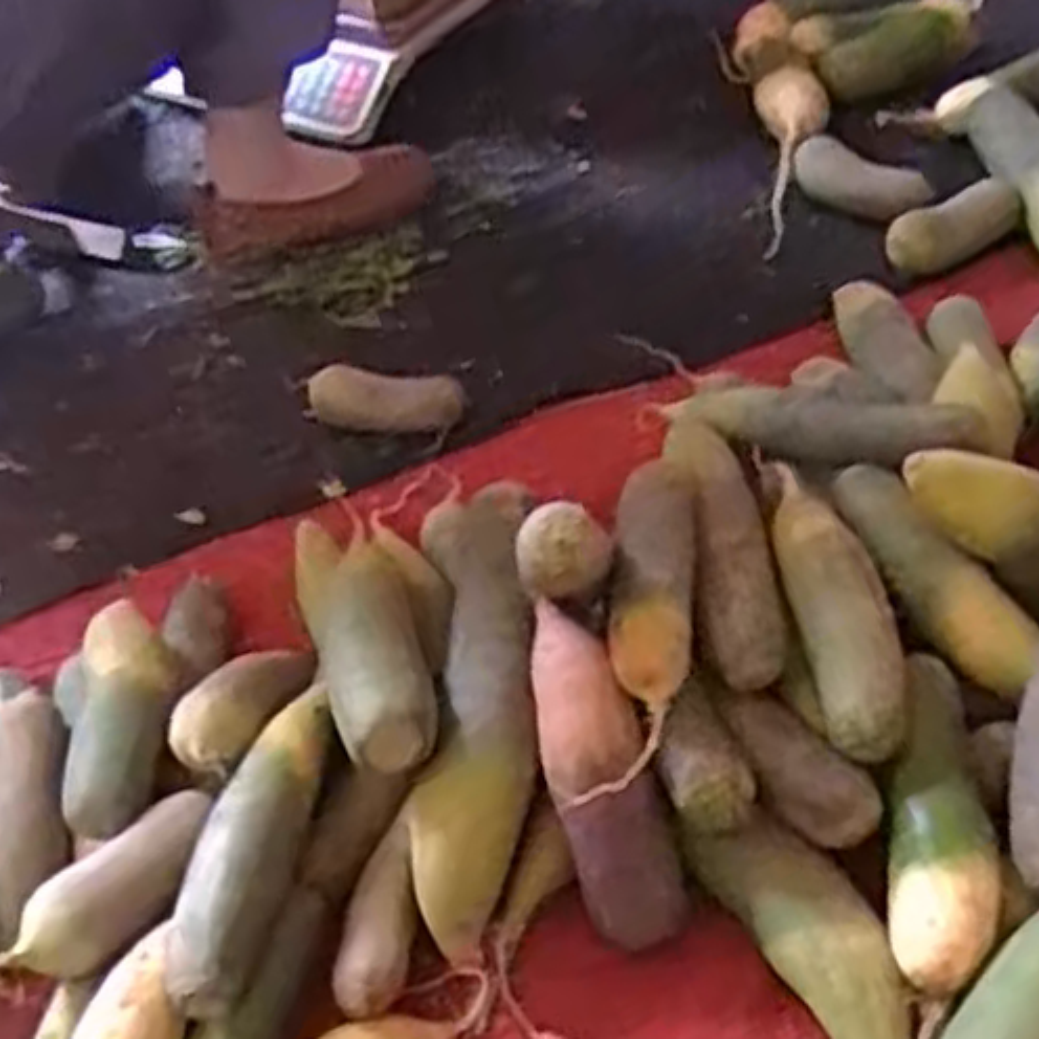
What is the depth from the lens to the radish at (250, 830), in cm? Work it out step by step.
Opposite edges: (318, 680), (195, 1019)
True size parallel to the image plane ≈ 19.0 cm
Size in pixels = √((318 - 195)² + (1019 - 680)²) = 361 px
Focal length ≈ 1410 px
Distance = focal length · true size / size in pixels = 1410 · 19.0 / 361 = 74.2 cm
